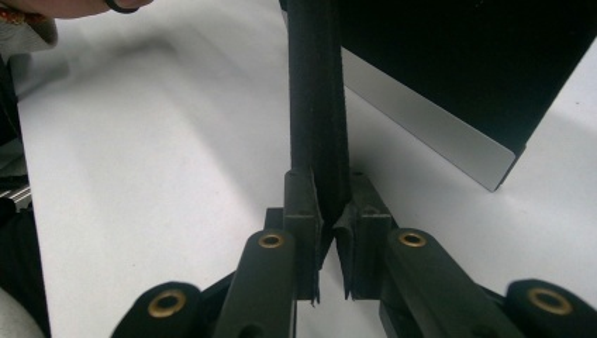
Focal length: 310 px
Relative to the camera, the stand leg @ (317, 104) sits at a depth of 8.7 centimetres.
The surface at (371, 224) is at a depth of 7.5 centimetres.
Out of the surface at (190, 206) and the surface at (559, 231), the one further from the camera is the surface at (190, 206).
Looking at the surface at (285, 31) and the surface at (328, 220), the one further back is the surface at (285, 31).
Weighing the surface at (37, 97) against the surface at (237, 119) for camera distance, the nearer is the surface at (237, 119).
